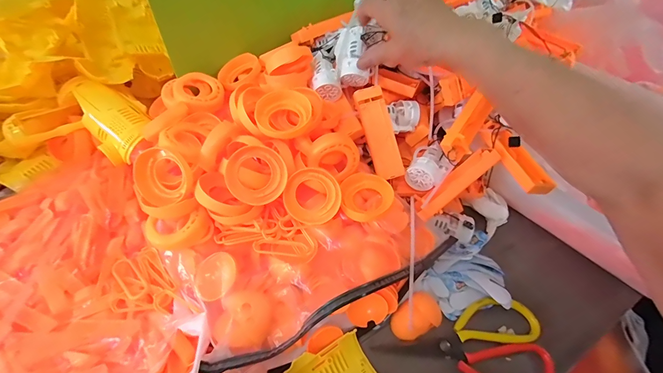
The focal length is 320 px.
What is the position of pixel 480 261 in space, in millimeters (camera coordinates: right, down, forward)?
(175, 89, 375)

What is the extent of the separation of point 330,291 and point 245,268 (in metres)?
0.095

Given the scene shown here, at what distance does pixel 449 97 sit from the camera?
0.376 metres

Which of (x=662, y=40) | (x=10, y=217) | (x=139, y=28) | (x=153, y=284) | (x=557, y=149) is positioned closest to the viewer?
(x=557, y=149)

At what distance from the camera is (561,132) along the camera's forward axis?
25.9 cm

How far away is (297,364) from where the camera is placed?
28.3cm

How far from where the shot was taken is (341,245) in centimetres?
32.4

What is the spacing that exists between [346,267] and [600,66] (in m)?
0.535

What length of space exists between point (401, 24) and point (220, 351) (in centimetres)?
33.8

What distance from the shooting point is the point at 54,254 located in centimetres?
32.6

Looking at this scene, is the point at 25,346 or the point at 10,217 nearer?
the point at 25,346

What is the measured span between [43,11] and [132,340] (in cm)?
39.2

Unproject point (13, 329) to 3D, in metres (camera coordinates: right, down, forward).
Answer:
(-0.287, 0.129, 0.287)

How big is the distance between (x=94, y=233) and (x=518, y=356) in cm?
45.7

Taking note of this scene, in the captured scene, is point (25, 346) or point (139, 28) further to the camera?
point (139, 28)

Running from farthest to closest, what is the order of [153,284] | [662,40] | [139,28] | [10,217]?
[662,40]
[139,28]
[10,217]
[153,284]

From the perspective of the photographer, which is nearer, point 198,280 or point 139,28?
point 198,280

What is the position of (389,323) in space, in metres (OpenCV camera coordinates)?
(0.061, 0.146, 0.337)

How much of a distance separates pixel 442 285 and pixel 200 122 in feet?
1.074

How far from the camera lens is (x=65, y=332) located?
288 millimetres

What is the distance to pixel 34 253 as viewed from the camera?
32.5 centimetres

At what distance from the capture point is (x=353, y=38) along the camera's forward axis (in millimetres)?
382

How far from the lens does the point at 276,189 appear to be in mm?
316
